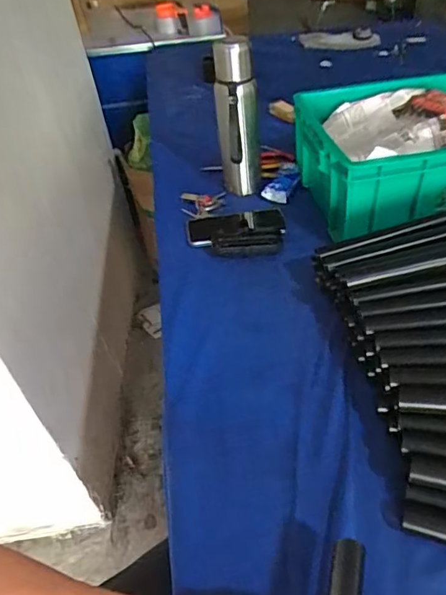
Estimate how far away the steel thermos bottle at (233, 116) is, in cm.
84.9
